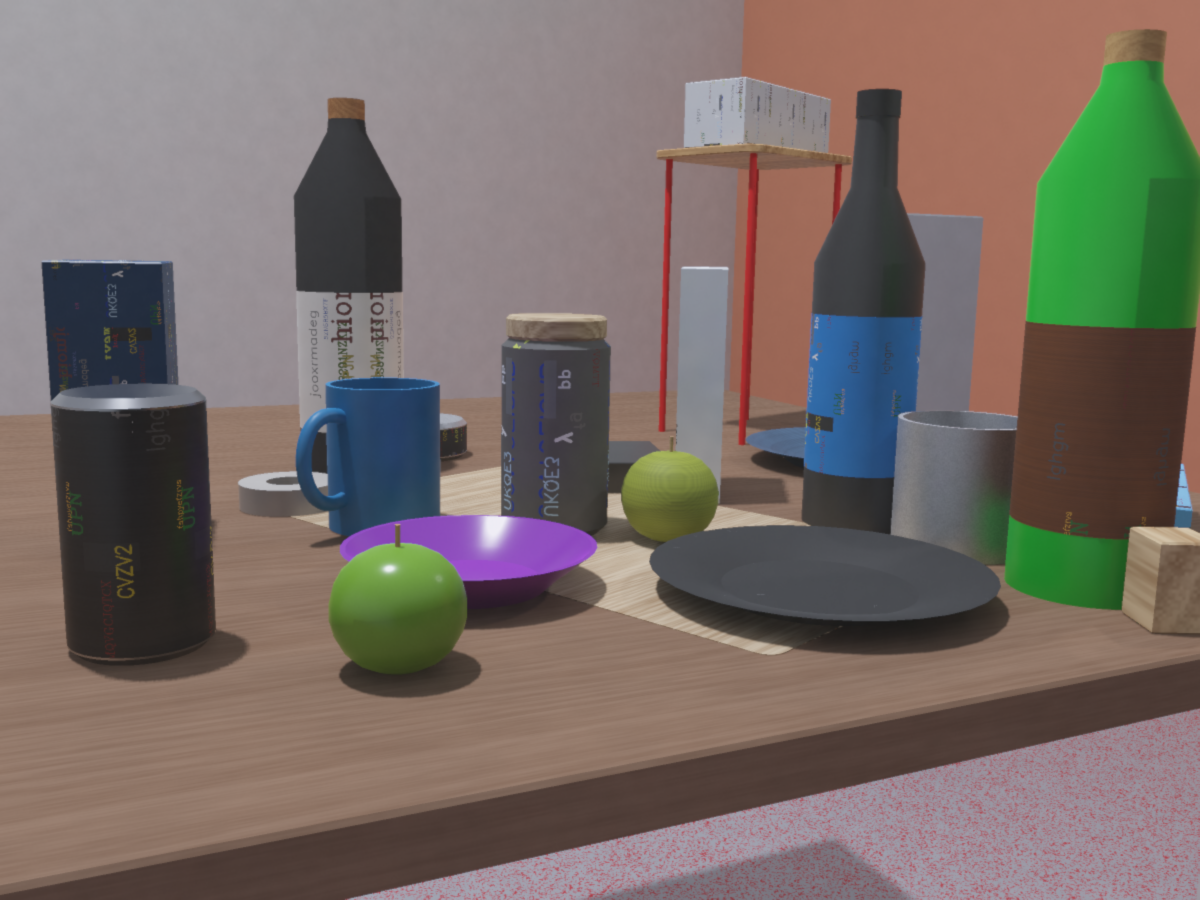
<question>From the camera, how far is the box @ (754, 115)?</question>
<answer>109.3 cm</answer>
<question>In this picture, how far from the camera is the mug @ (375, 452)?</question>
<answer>72.2 cm</answer>
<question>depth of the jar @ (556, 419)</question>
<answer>71.5 cm</answer>
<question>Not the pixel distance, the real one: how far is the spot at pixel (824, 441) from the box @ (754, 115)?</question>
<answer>45.9 cm</answer>
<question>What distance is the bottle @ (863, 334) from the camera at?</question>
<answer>74.4 cm</answer>
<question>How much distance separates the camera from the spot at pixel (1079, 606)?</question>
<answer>61.3 cm</answer>
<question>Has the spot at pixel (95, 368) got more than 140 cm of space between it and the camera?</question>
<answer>Nope</answer>
